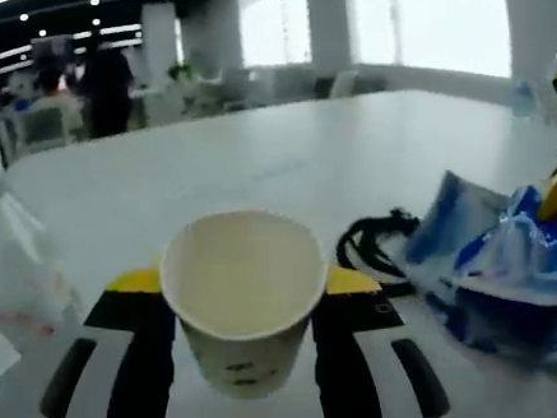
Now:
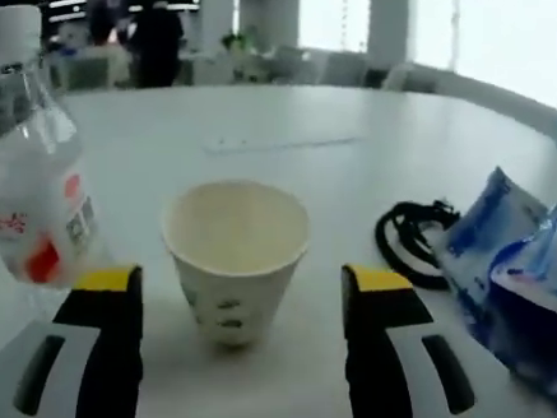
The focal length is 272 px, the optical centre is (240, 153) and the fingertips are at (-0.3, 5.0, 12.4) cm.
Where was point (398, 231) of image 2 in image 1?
[357, 251]
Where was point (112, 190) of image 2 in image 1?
[88, 254]
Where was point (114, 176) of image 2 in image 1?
[86, 240]
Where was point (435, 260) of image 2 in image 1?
[398, 271]
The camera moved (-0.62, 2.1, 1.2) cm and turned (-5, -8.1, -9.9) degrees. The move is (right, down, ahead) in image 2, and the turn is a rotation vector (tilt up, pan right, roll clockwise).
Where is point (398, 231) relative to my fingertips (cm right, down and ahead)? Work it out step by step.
In image 1: (357, 251)
Lens distortion: too large to triangulate
Depth ≈ 20.5 cm
Right of the camera ≈ 14.0 cm
Down from the camera ≈ 7.0 cm
Offset = (right, down, depth) - fingertips = (14.0, 7.0, 20.5) - (-0.3, 5.0, 12.4) = (14.3, 2.0, 8.1) cm
Between the fingers? no
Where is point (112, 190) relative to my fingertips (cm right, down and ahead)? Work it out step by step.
In image 1: (88, 254)
Lens distortion: too large to triangulate
Depth ≈ 28.4 cm
Right of the camera ≈ -14.6 cm
Down from the camera ≈ 4.3 cm
Offset = (right, down, depth) - fingertips = (-14.6, 4.3, 28.4) - (-0.3, 5.0, 12.4) = (-14.3, -0.7, 16.0) cm
Between the fingers? no
